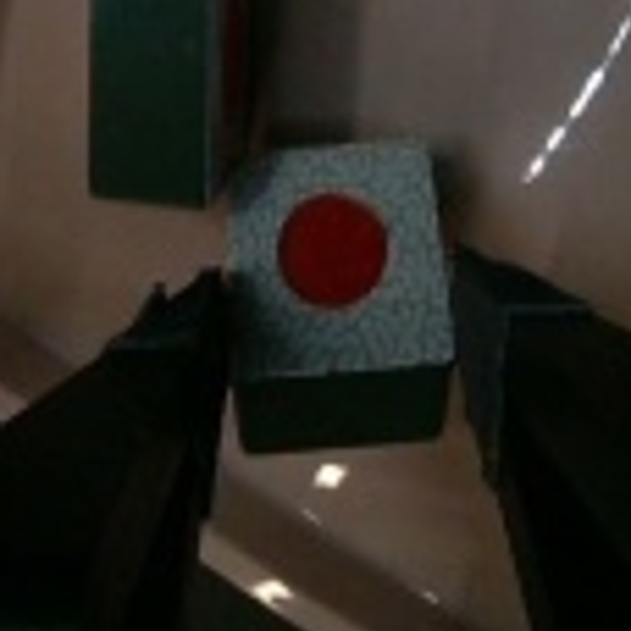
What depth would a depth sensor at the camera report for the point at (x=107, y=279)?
I'd estimate 19.4 cm.

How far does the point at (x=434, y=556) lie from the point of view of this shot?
Maybe 19.1 cm.

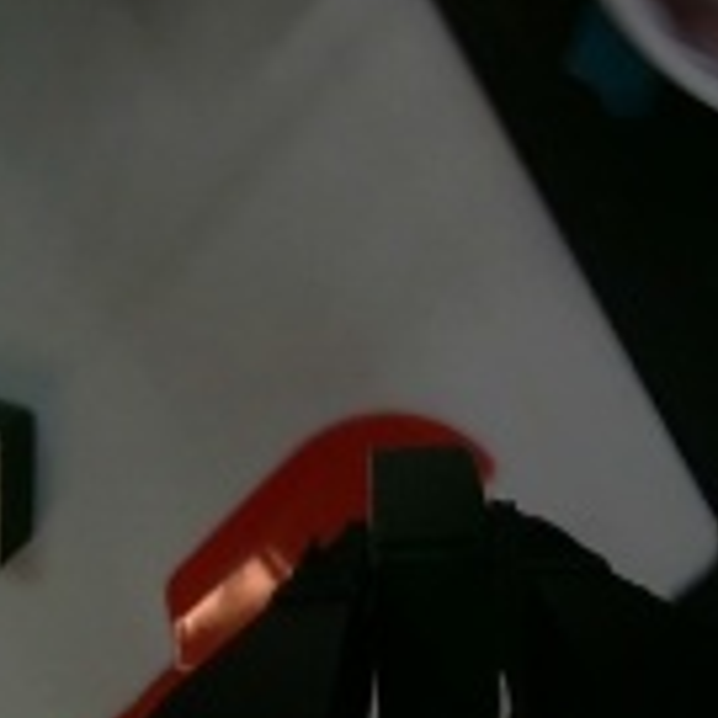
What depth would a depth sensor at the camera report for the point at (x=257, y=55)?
I'd estimate 24.4 cm.

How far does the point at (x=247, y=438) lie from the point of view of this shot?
Maybe 26.2 cm.

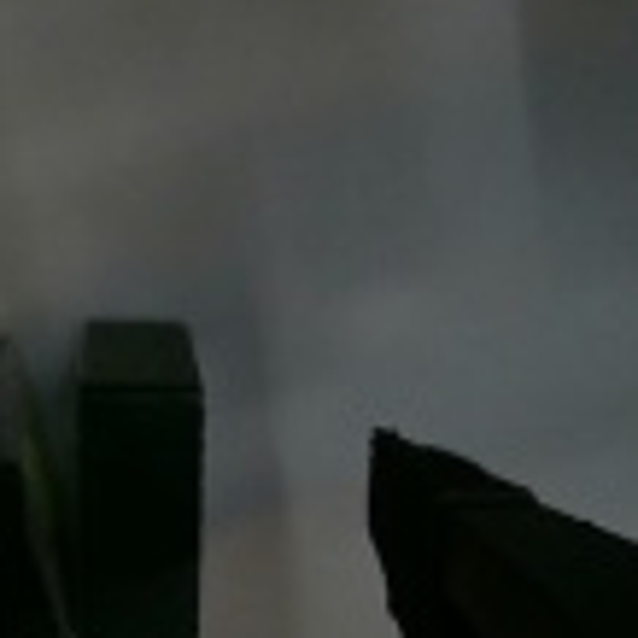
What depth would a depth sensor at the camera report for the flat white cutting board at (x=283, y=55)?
I'd estimate 16.1 cm.

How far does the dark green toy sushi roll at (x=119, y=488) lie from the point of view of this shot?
Maybe 14.0 cm.

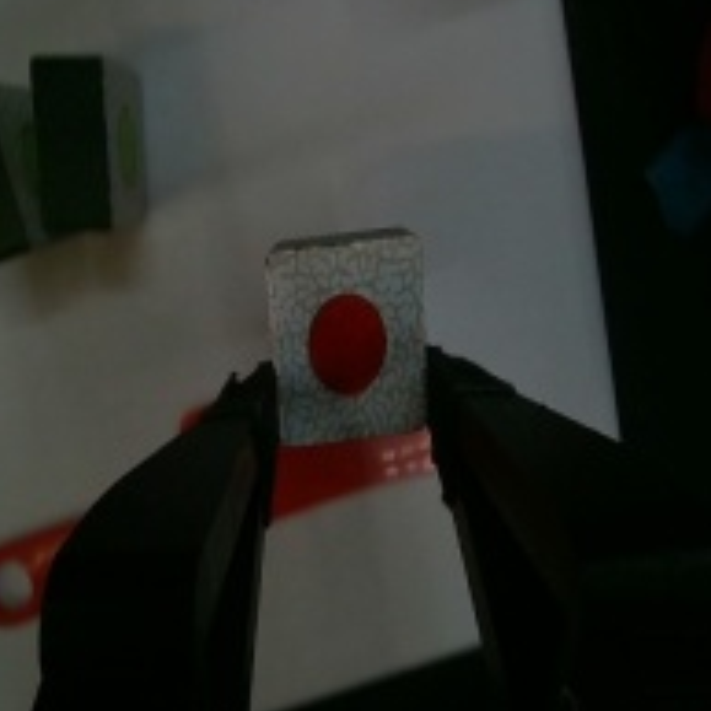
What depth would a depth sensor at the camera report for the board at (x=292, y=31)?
I'd estimate 17.7 cm.

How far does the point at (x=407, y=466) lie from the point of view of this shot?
Maybe 21.0 cm.

